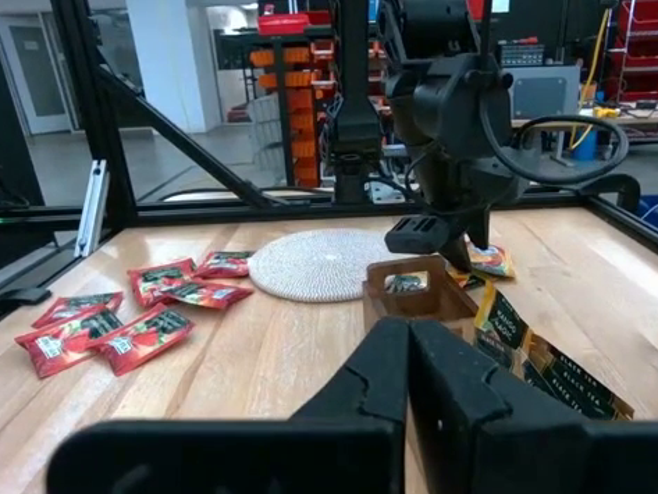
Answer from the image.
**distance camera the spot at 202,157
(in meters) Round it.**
0.72m

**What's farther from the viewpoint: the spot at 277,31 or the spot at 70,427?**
the spot at 277,31

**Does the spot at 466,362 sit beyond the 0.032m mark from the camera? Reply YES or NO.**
YES

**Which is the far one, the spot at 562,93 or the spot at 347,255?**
the spot at 562,93

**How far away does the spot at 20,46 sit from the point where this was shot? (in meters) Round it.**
4.17m

